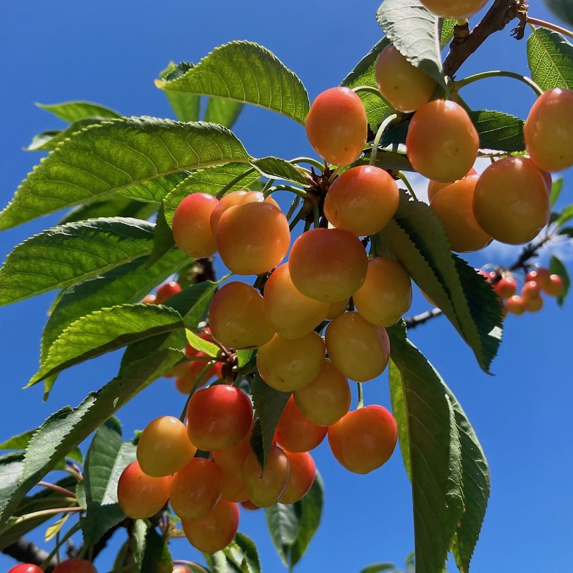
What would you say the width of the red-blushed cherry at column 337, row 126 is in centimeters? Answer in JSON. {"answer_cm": 1.7}
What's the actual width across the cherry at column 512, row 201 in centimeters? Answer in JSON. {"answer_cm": 2.1}
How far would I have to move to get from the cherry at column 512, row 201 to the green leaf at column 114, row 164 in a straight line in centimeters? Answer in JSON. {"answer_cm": 11.1}
